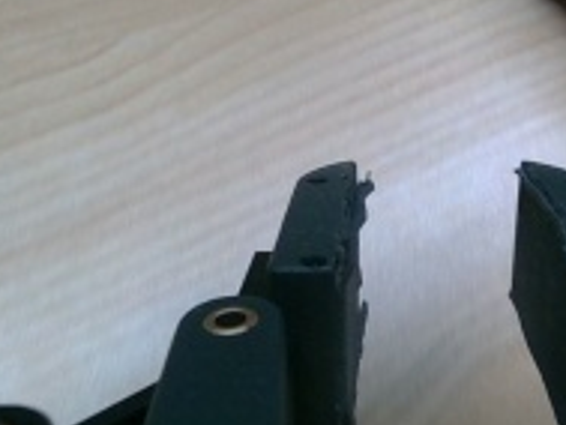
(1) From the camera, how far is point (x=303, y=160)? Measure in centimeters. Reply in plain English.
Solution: Measured from the camera, point (x=303, y=160) is 16 cm away.
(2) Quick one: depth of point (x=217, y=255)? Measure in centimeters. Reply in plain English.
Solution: The depth of point (x=217, y=255) is 14 cm.
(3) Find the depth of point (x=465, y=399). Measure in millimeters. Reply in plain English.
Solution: Point (x=465, y=399) sits 123 mm from the camera.
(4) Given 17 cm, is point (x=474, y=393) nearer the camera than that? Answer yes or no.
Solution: yes
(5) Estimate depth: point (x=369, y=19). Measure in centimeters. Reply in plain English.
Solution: The distance from the camera to point (x=369, y=19) is 18 cm.
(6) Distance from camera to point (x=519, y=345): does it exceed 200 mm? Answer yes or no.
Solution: no
